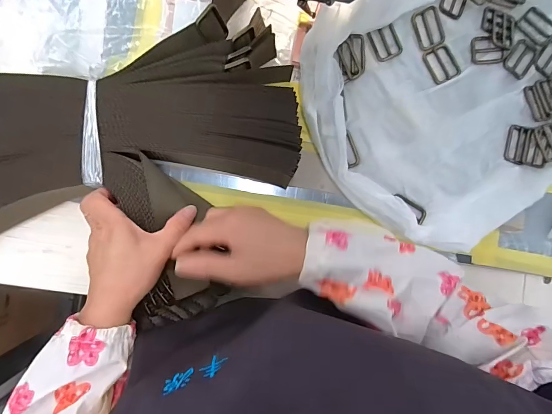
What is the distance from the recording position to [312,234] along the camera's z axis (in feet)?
0.910

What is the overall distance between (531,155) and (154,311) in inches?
17.78

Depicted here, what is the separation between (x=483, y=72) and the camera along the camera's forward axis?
390 mm

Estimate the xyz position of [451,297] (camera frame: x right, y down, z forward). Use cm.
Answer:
(14.0, 7.2, 27.1)

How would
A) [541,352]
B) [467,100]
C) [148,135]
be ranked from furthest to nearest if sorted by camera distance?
[467,100] > [148,135] > [541,352]

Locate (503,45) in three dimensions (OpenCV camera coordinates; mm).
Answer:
(260, -185, 388)

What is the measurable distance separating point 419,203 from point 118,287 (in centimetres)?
32.3

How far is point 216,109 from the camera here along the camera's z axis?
363mm

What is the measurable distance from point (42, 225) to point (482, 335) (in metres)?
0.431

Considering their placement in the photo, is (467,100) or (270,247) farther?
(467,100)

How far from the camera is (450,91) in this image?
0.389m

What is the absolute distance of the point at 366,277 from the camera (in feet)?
0.842

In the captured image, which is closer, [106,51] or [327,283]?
[327,283]

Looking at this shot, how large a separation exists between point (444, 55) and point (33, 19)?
45.3 cm

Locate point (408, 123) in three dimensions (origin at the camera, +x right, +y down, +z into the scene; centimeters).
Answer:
(15.0, -9.5, 38.7)

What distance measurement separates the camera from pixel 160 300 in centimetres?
34.1

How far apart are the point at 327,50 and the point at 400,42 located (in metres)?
0.098

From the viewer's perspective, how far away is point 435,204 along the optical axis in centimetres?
38.8

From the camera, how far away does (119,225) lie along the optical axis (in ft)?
0.988

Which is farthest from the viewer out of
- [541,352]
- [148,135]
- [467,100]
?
[467,100]

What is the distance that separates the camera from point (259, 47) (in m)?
0.350

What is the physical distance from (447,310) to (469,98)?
0.832ft

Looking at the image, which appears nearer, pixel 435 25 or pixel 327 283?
pixel 327 283
